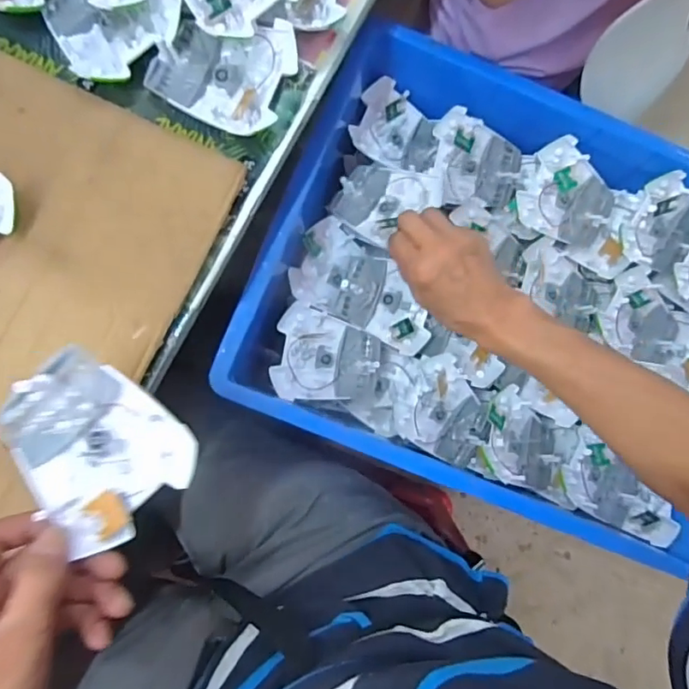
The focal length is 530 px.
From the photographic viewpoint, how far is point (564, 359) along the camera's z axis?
0.429m

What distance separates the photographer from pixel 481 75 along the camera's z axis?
54.0cm

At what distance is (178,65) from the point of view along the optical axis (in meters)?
0.434

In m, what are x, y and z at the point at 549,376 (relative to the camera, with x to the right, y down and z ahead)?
(0.174, 0.027, 0.437)

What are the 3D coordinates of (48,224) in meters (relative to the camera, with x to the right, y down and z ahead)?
(-0.226, -0.092, 0.412)

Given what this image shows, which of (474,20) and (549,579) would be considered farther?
(549,579)

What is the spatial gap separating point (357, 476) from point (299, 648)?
0.643ft

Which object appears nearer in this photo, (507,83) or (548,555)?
(507,83)

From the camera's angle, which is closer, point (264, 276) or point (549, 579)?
point (264, 276)

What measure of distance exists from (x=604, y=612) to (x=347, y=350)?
3.005 feet

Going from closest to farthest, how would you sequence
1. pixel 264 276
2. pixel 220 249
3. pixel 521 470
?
pixel 220 249 < pixel 264 276 < pixel 521 470

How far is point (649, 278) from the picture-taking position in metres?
0.588

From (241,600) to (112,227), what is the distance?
0.337 meters

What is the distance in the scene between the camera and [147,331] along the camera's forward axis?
0.407 metres

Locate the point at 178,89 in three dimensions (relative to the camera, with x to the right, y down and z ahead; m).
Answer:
(-0.135, -0.208, 0.434)

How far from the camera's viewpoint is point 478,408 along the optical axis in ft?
1.885

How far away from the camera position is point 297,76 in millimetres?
441

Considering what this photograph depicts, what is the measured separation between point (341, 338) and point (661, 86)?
522 millimetres

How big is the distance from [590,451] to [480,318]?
0.226 metres

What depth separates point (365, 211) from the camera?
1.883 feet

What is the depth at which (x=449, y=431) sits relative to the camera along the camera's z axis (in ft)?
1.850

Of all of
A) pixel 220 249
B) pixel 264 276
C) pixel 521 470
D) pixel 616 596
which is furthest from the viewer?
pixel 616 596

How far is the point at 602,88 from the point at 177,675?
2.405ft
